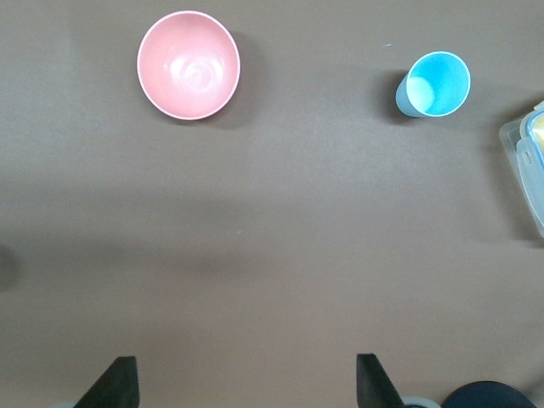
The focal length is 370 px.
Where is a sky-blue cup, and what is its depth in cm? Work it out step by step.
Position in the image: (434, 88)
Opposite edges: (433, 53), (433, 116)
Apparent size = 116 - 53 = 63 px
Real size: about 8.0 cm
Distance = focal length * real size / apparent size = 370 * 8.0 / 63 = 47.0 cm
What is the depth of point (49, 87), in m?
0.537
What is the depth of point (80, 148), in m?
0.549
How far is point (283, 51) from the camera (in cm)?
51.8
